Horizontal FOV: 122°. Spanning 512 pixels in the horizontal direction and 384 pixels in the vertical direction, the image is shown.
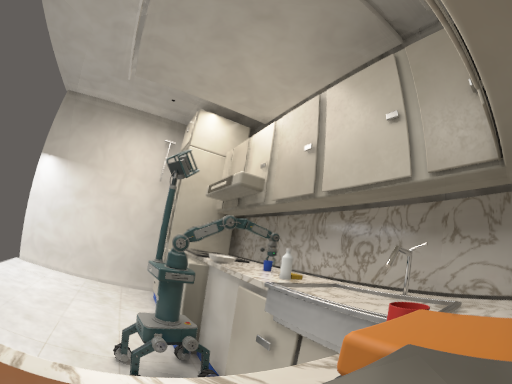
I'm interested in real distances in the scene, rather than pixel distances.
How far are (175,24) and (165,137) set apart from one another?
2397 millimetres

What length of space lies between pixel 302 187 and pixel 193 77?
1.961 m

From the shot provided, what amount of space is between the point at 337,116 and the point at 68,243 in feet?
13.148

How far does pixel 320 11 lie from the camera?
1.505 m

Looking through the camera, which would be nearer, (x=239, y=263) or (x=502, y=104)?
(x=502, y=104)

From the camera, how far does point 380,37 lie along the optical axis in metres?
1.591

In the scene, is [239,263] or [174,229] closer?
[239,263]

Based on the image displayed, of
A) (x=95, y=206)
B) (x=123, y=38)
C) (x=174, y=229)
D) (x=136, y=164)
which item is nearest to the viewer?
(x=123, y=38)

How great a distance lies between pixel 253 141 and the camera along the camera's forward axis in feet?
8.862

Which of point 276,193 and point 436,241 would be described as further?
point 276,193

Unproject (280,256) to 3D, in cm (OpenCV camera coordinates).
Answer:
(25.7, 67.6, 245.1)

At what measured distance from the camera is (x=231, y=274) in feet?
4.851

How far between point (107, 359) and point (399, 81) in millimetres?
2681

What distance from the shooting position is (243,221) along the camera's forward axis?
1671 mm

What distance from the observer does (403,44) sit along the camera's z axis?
1622 mm

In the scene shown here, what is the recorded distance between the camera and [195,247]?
3022 millimetres

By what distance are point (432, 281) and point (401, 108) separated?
1011mm

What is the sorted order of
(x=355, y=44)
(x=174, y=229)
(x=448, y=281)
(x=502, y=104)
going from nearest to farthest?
(x=502, y=104)
(x=448, y=281)
(x=355, y=44)
(x=174, y=229)

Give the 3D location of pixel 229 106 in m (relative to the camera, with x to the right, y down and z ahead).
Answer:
(-0.370, -1.193, 3.203)

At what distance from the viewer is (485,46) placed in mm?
240

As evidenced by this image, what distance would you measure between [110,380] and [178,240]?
53.65 inches

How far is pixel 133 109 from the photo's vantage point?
3704mm

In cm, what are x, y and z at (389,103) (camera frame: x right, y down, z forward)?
(77.0, -51.0, 117.7)
